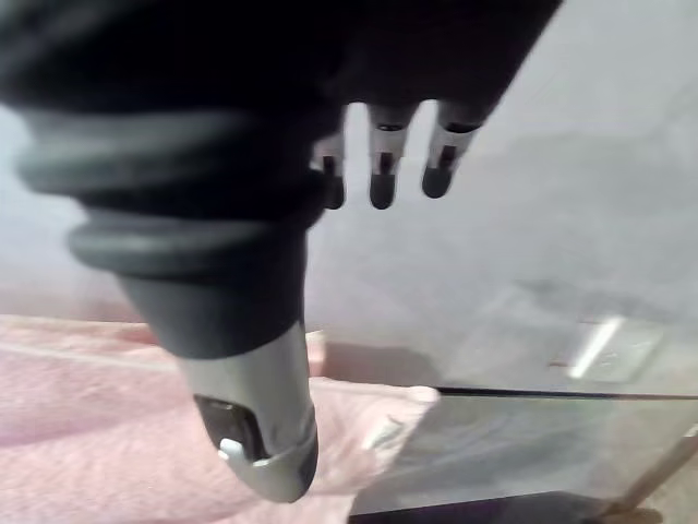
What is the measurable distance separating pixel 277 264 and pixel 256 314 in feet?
0.035

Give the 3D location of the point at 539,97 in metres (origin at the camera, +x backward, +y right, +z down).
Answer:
(-0.245, 0.149, -0.131)

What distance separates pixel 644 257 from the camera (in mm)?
365

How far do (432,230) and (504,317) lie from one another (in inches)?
5.60

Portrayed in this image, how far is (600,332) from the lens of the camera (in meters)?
0.402

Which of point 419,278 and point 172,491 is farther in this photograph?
point 419,278

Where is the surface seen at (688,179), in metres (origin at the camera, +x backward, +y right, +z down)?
(-0.335, 0.364, -0.098)

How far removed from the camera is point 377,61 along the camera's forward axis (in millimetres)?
62

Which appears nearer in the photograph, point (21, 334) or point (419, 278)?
point (21, 334)

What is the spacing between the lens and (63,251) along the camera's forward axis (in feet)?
0.621

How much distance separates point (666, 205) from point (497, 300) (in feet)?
0.696

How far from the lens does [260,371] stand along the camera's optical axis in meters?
0.069

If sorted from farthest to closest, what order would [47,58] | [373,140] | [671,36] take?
1. [671,36]
2. [373,140]
3. [47,58]

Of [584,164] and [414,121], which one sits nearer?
[414,121]

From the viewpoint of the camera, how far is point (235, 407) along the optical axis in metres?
0.069

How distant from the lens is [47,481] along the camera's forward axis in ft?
0.624

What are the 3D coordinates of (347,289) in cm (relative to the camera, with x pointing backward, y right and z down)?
(-26.6, 0.7, 1.2)

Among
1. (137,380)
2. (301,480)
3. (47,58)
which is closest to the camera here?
(47,58)

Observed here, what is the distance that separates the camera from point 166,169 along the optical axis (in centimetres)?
4.7

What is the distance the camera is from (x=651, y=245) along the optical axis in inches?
14.22

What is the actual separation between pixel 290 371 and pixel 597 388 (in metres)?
0.548

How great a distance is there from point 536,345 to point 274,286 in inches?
15.74

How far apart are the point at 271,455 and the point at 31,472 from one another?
0.674 feet
